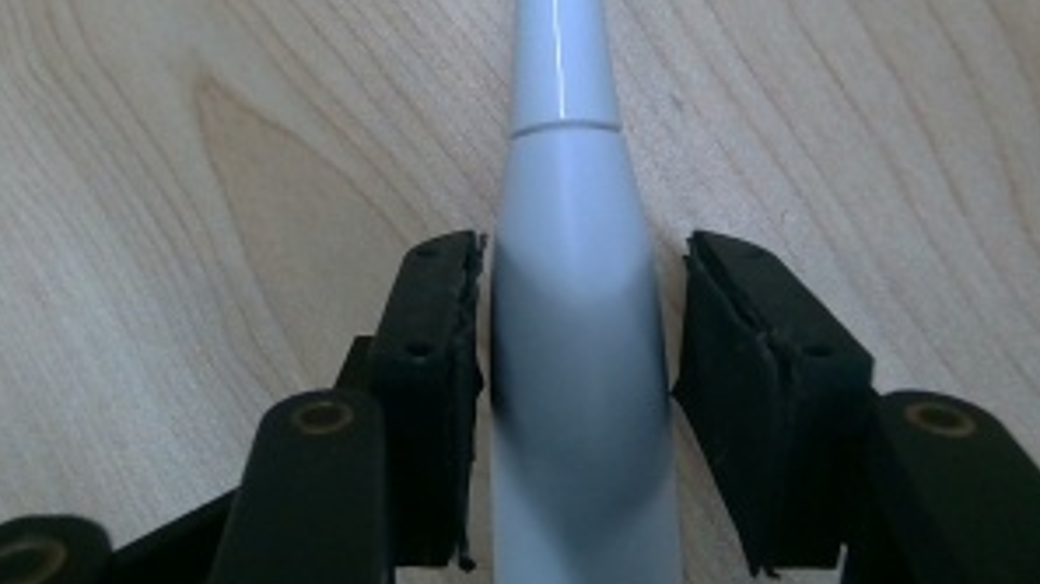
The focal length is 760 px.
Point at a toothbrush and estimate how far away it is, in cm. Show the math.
Pixel: (583, 442)
Endpoints: (495, 248), (649, 243)
Size in the image = sqrt((649 - 495)^2 + (248 - 243)^2) = 154 px
Actual size ≈ 1.8 cm
Distance from the camera = focal length * actual size / size in the image = 760 * 1.8 / 154 = 8.9 cm
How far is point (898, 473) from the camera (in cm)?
6.2
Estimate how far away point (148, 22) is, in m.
0.13
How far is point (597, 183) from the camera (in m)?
0.09
